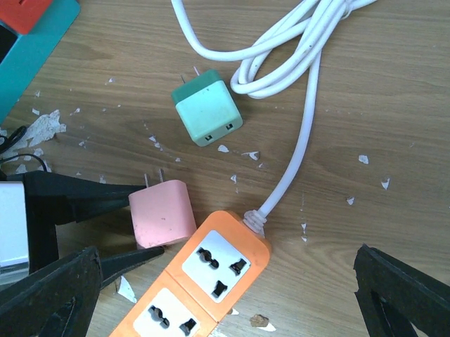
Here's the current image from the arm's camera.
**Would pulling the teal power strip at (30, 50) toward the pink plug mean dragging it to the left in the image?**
No.

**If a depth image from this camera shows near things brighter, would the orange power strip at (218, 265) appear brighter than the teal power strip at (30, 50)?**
Yes.

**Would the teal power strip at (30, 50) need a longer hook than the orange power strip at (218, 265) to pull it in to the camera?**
Yes.

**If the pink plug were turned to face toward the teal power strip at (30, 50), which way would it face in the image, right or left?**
Left.

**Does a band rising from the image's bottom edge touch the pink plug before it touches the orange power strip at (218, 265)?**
No.

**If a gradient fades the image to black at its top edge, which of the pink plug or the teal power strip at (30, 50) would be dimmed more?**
The teal power strip.

